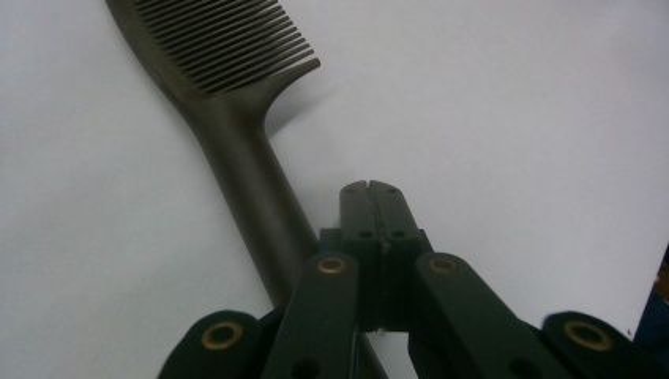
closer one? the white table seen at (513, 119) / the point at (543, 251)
The point at (543, 251)
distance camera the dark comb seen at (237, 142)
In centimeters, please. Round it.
9 cm
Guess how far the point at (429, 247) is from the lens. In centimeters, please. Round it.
8 cm
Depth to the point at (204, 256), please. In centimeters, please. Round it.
10 cm
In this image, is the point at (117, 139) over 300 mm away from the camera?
No
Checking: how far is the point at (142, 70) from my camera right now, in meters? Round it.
0.10 m
